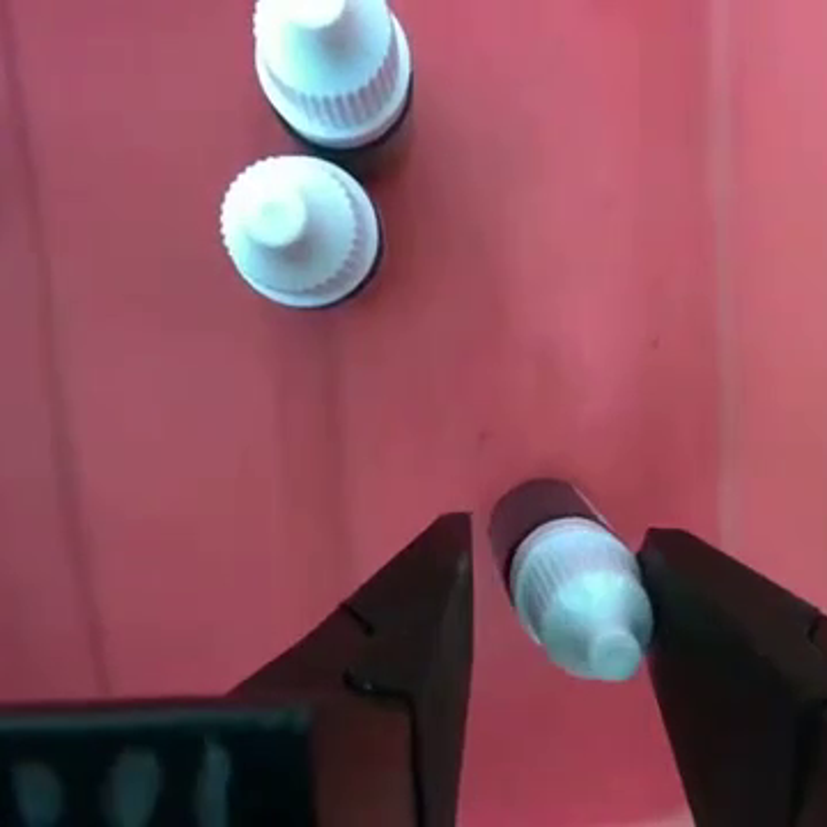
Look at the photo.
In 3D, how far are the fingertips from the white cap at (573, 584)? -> 0.7 inches
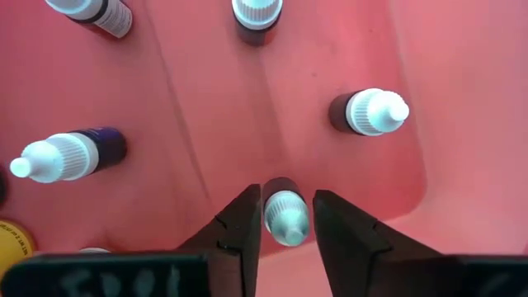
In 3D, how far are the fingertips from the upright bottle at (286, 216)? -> 0.8 inches
